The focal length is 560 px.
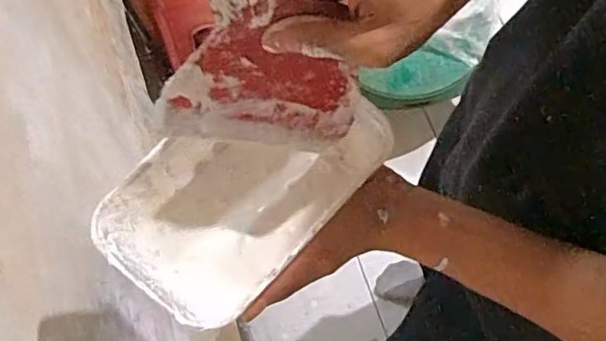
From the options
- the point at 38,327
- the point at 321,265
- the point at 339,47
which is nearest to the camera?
the point at 339,47

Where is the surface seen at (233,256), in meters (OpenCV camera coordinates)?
(-0.045, 0.056, 0.362)

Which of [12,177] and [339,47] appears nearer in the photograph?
[339,47]

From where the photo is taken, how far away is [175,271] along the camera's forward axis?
36.3 centimetres

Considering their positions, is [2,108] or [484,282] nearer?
[484,282]

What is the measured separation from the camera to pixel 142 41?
1.200 metres

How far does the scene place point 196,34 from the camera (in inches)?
48.84

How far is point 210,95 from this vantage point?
1.067ft

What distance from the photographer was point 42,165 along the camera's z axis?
0.515 m

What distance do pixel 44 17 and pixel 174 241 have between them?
435mm

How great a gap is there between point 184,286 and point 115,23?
2.440 ft

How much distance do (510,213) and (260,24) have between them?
0.226 metres

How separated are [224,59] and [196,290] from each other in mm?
146

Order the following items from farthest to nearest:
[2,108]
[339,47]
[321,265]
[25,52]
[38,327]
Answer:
1. [25,52]
2. [2,108]
3. [38,327]
4. [321,265]
5. [339,47]

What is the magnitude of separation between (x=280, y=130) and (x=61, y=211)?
264 mm

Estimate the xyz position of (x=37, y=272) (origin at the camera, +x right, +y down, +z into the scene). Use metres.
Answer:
(-0.205, 0.079, 0.437)

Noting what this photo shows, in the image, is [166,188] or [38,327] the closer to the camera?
[166,188]

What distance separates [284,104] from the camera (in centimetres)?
34.4

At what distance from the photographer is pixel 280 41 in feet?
0.978

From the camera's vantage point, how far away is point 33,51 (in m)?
0.595

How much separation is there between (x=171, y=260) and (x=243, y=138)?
0.305 feet

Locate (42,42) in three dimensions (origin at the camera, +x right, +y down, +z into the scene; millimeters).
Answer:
(-290, -142, 636)

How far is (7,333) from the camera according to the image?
370mm
